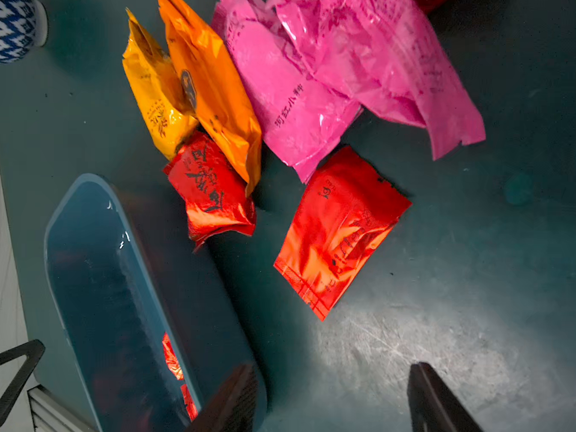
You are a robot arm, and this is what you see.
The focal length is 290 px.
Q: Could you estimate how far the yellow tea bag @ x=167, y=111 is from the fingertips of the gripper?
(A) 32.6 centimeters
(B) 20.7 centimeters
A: B
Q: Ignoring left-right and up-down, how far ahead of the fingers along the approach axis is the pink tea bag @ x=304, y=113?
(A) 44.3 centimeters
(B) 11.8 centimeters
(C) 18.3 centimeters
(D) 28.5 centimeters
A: B
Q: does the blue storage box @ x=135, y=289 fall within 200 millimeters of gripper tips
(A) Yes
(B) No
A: B
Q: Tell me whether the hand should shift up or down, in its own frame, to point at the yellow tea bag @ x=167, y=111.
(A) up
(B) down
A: A
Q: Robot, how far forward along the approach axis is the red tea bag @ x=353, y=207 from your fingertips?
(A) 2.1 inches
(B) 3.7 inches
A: B
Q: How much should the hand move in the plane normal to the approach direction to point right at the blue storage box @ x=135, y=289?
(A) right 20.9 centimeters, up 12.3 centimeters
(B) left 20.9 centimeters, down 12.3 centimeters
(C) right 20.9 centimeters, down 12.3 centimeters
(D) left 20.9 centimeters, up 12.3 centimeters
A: B
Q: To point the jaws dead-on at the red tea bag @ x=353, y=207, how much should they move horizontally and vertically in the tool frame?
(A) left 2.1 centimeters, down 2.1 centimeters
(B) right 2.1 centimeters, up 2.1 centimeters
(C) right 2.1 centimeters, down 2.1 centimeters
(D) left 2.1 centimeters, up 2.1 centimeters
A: B
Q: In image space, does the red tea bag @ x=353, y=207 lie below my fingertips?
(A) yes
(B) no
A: B
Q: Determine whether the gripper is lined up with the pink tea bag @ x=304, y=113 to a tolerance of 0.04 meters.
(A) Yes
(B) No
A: B
